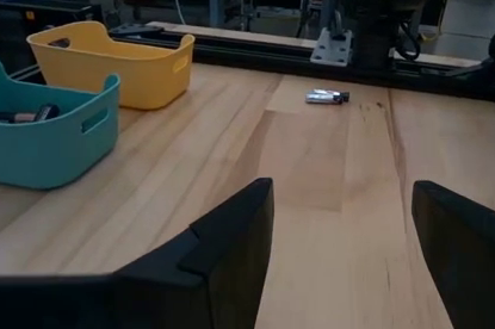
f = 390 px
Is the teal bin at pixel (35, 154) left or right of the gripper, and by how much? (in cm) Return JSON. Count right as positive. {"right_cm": -19.3}
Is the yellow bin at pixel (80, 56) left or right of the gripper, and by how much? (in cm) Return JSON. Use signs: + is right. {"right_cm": -22.8}
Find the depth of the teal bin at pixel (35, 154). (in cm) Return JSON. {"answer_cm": 25.7}
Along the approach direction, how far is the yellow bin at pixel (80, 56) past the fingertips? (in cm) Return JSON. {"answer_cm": 27.1}
